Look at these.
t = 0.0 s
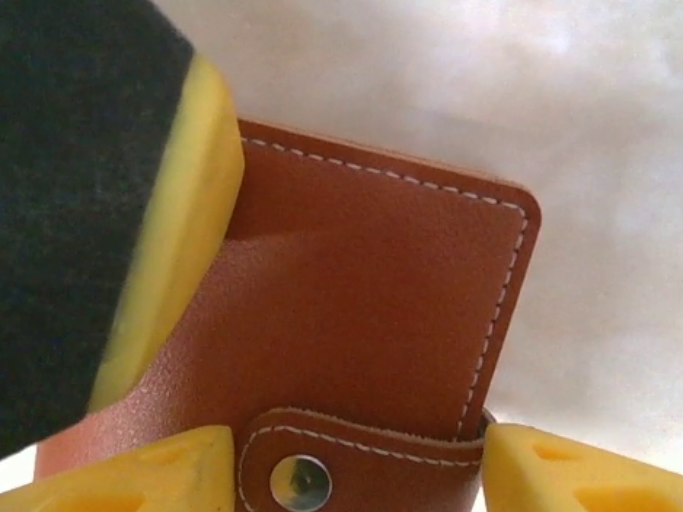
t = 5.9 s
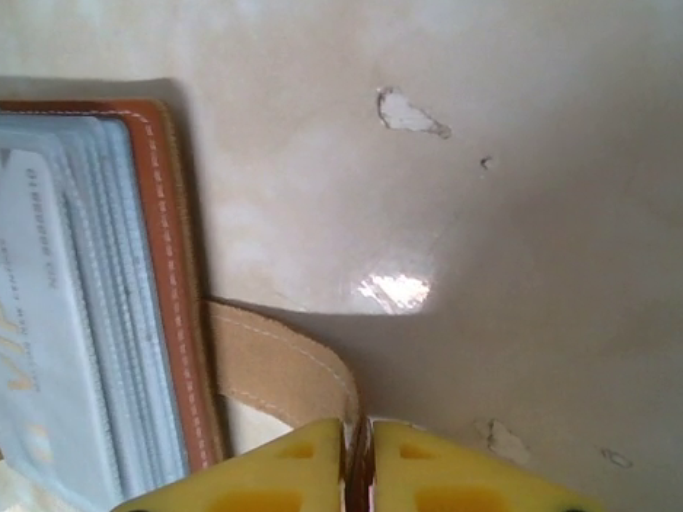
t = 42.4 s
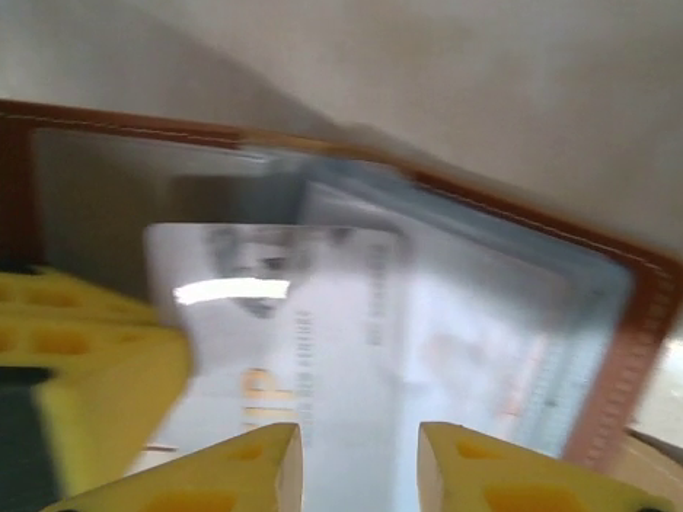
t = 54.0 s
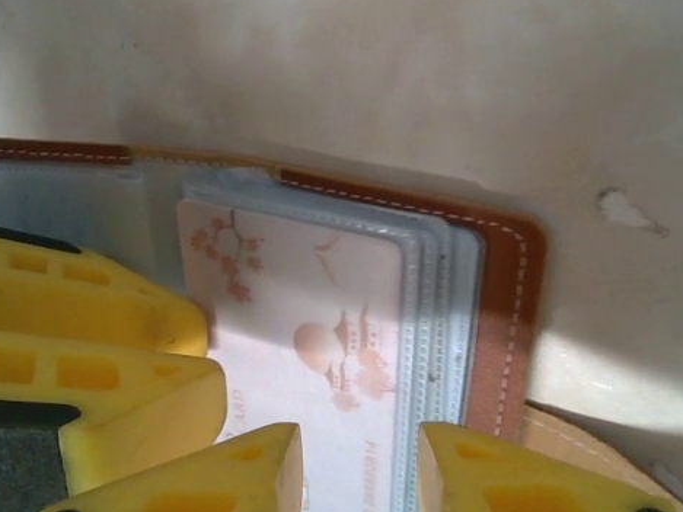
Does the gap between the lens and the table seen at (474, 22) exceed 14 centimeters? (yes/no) no
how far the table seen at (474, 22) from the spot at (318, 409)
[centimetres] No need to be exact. 9
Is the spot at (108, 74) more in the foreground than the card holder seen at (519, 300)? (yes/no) no
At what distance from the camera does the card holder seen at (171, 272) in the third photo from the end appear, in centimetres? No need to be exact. 11
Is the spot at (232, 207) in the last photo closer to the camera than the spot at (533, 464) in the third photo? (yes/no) no
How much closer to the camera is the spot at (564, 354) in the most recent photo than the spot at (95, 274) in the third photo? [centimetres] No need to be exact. 3
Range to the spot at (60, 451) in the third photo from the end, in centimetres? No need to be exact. 14
